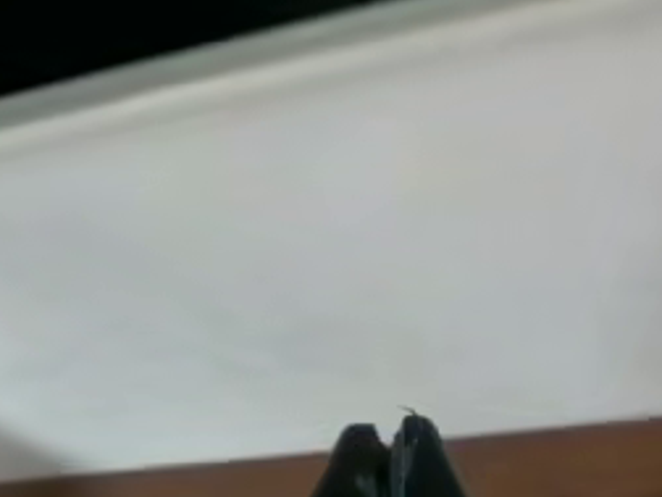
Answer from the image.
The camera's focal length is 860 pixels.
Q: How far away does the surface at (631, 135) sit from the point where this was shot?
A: The depth is 51.1 centimetres.
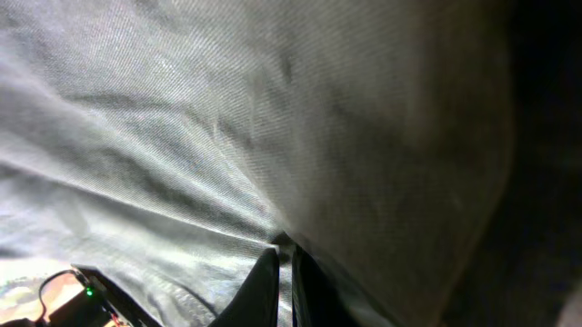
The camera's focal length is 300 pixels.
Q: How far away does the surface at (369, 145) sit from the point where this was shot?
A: The depth is 6.7 centimetres.
